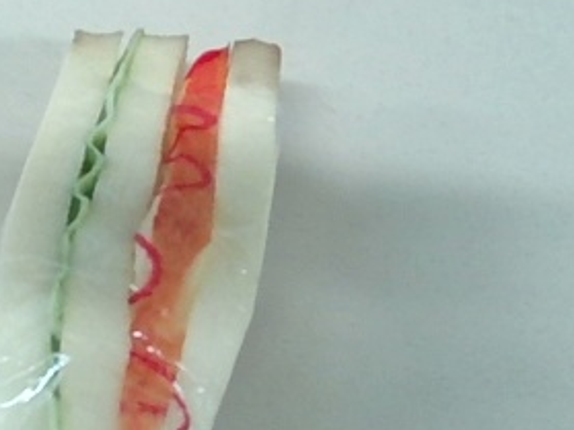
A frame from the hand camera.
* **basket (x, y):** No basket visible
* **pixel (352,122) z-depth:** 23cm
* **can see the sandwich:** True
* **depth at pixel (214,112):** 14cm
